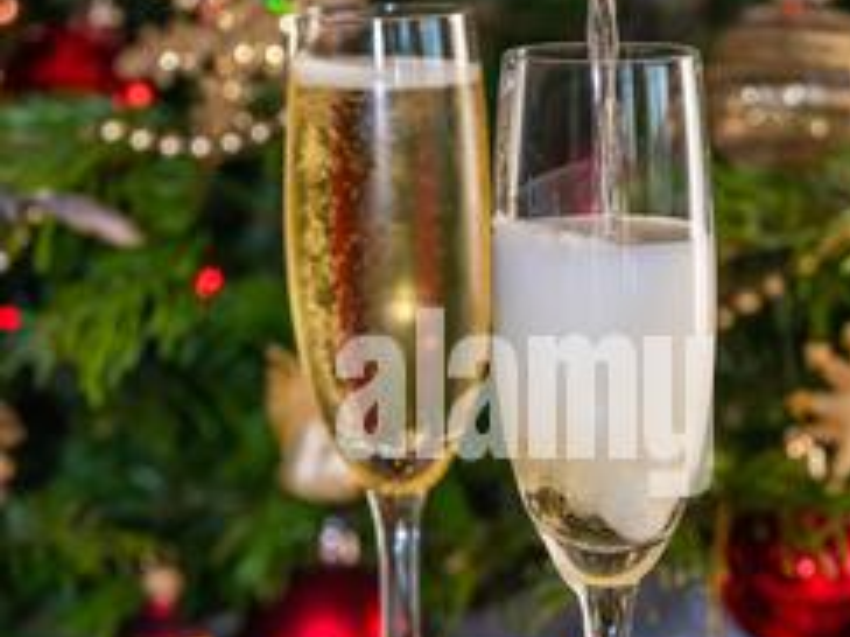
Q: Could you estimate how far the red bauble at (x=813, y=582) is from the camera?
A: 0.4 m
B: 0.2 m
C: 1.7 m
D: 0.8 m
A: C
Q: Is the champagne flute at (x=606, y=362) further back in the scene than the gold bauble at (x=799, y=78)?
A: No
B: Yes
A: A
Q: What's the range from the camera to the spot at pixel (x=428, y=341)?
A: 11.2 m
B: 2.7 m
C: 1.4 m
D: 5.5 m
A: C
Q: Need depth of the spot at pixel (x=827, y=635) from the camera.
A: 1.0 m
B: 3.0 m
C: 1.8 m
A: C
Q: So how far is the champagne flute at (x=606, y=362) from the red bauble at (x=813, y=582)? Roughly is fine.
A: 0.5 m
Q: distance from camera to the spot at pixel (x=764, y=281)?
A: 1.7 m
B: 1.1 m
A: A
